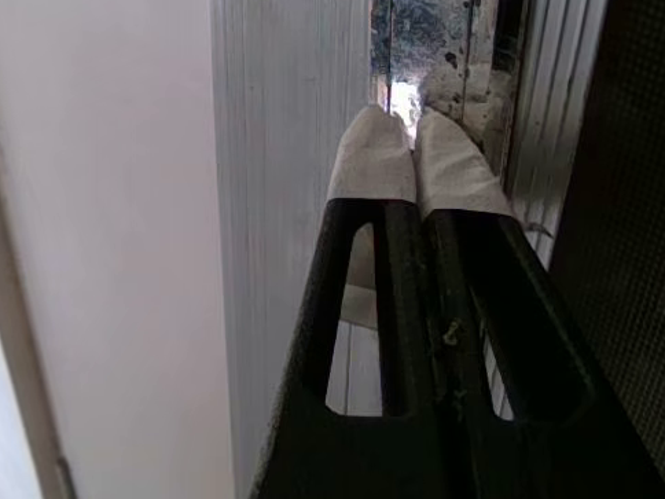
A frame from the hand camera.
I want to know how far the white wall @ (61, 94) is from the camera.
about 622 millimeters
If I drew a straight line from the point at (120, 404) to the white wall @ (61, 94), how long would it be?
about 347 millimeters
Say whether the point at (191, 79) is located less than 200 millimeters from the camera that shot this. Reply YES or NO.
NO
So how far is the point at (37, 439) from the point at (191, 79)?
about 737 millimeters
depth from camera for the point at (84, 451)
about 1037 millimeters
